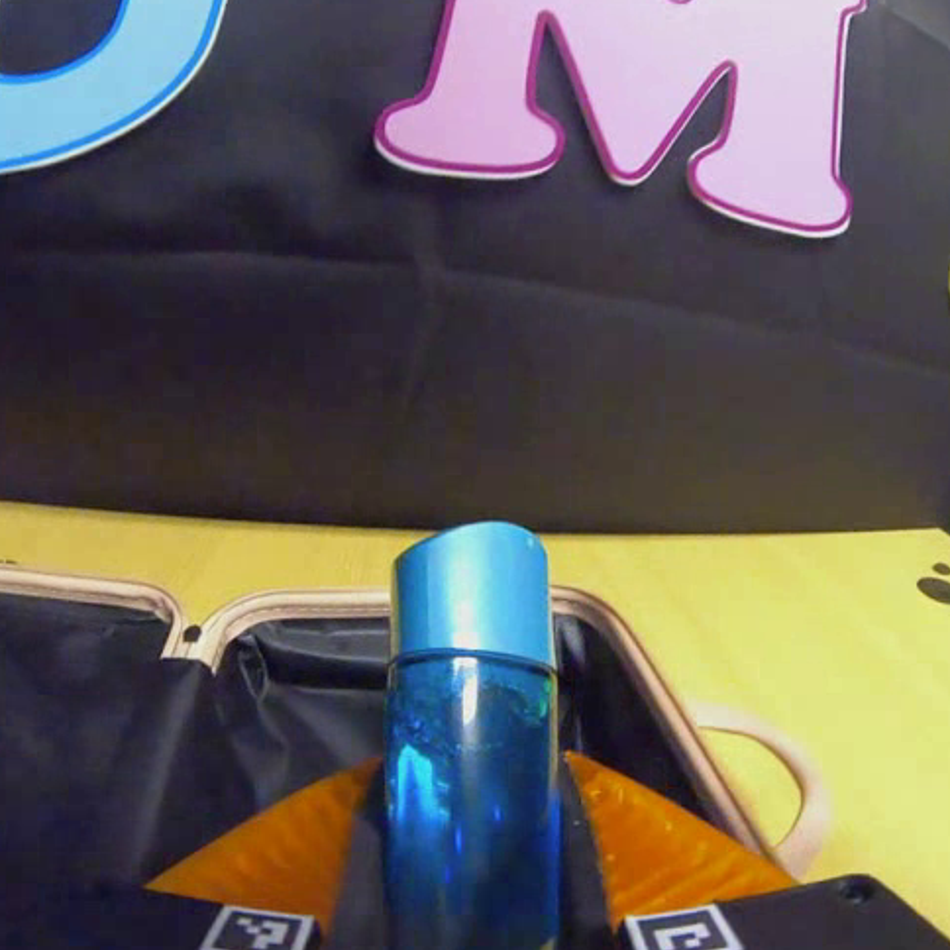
Prompt: From the camera's view, which side of the looped beige handle should I push, left or right, to slide it toward the blue cap at [472, 574]?
1) left
2) right
Response: 2

Prompt: Held up as a printed transparency and seen from its reverse side, which side of the looped beige handle would the blue cap at [472, 574] be on, left or right?
1) left
2) right
Response: 2

Prompt: First claim: the blue cap at [472, 574] is not nearer the camera than the looped beige handle. Second claim: the looped beige handle is not nearer the camera than the blue cap at [472, 574]. Which is accurate, the first claim or the second claim?
1) the first claim
2) the second claim
Response: 2

